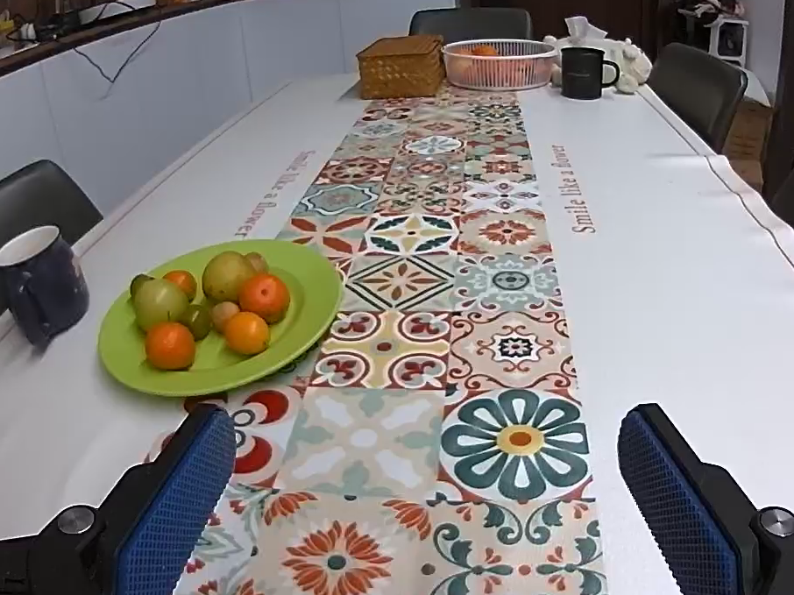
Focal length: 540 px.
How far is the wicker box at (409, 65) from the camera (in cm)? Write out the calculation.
Physical size ~ 17.0 cm
Edges: (359, 69), (442, 64)
Size in the image = sqrt((442 - 359)**2 + (69 - 64)**2) = 83 px
Distance from the camera = focal length * physical size / size in the image = 540 * 17.0 / 83 = 110.6 cm
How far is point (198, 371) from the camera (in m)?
0.378
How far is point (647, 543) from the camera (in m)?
0.247
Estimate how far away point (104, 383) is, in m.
0.379
